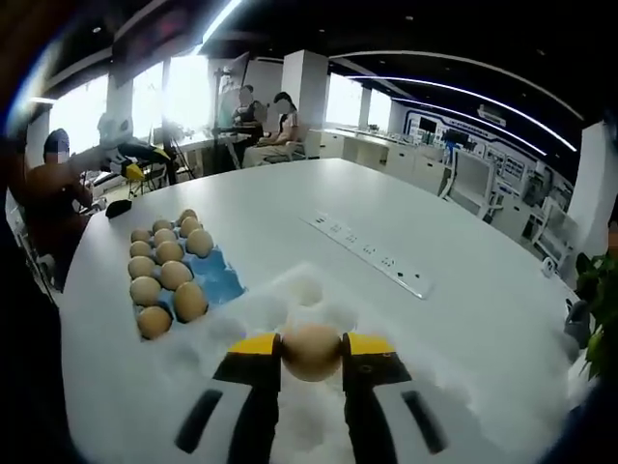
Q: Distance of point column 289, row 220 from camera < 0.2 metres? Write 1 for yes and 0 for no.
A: 0
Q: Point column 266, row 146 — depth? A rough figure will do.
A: roughly 202 centimetres
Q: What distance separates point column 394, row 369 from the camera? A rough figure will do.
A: roughly 6 centimetres
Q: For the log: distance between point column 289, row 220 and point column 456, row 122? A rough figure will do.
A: roughly 788 centimetres
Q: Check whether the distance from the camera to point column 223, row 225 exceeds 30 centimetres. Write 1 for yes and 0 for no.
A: 1
